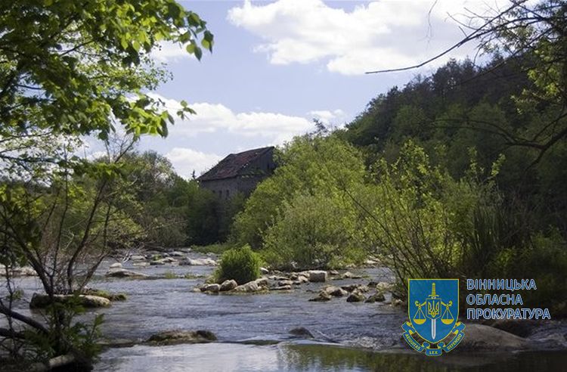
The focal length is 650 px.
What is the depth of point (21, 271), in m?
8.859
